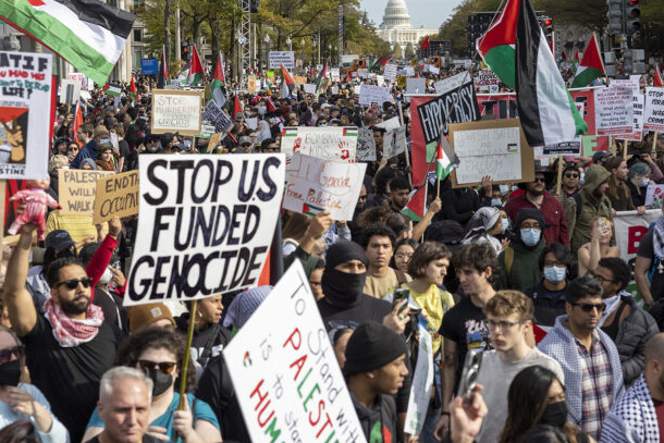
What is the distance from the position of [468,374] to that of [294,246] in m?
3.10

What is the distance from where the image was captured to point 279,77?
6011cm

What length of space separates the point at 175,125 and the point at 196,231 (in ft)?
39.2

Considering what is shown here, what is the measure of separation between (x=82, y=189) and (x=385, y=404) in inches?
175

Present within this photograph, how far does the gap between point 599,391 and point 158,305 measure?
2385 mm

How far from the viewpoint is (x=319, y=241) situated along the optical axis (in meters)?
7.56

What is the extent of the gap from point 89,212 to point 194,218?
4150mm

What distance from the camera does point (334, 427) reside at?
422cm

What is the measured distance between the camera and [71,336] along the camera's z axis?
5.39m

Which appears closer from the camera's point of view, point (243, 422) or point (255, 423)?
point (255, 423)

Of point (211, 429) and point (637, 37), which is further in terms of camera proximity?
point (637, 37)

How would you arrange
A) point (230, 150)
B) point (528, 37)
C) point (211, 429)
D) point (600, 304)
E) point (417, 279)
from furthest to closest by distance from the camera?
point (230, 150) > point (528, 37) > point (417, 279) > point (600, 304) > point (211, 429)

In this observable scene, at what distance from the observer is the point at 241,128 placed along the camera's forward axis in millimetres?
21076

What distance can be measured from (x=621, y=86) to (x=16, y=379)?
1108 cm

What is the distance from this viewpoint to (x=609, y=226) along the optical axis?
8.68 m

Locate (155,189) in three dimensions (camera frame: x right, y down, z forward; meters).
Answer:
(-0.73, -0.13, 4.56)

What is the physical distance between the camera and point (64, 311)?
5480mm

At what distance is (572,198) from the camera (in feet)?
34.0

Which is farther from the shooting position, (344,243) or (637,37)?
(637,37)

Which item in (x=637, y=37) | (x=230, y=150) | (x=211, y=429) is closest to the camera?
(x=211, y=429)

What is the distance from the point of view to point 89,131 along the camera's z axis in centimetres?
1697

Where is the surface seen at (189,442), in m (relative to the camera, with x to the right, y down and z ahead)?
(-0.56, 0.88, 4.37)

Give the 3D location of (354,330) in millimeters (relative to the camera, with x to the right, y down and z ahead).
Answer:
(104, 506, 5099)
